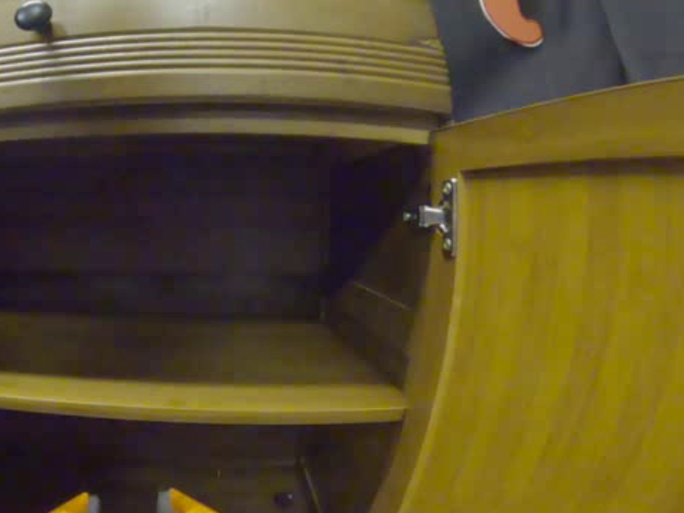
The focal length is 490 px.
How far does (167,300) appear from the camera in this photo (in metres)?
0.585

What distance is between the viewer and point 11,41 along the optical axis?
0.787ft

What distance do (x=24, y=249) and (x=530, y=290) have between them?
584mm

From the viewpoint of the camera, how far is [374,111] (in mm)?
309

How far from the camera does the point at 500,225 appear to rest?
0.860ft

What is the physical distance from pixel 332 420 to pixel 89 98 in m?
0.302

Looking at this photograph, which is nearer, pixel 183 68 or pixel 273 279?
pixel 183 68

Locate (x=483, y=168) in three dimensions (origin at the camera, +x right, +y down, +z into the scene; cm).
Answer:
(8.7, -5.6, 27.1)

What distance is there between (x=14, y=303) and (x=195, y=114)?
0.444 metres

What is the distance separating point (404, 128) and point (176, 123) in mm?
149

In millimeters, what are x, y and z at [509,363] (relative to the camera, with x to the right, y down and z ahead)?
(95, 59, 246)

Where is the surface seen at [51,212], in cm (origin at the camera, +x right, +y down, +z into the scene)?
(-36.6, -7.3, 53.6)

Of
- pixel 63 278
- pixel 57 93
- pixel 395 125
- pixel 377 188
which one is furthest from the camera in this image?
pixel 63 278

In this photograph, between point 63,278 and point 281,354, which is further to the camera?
point 63,278

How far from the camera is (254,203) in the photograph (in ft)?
2.010

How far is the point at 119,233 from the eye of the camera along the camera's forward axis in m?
0.564

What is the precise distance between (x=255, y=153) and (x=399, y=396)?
1.279ft

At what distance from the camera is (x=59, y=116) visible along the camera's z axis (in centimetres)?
25.7

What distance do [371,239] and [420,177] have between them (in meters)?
0.140

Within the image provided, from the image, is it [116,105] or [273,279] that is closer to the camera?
[116,105]

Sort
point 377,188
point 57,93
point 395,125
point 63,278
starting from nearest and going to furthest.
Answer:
1. point 57,93
2. point 395,125
3. point 377,188
4. point 63,278

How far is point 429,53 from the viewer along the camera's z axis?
31.8 centimetres

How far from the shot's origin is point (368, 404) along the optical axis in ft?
1.174
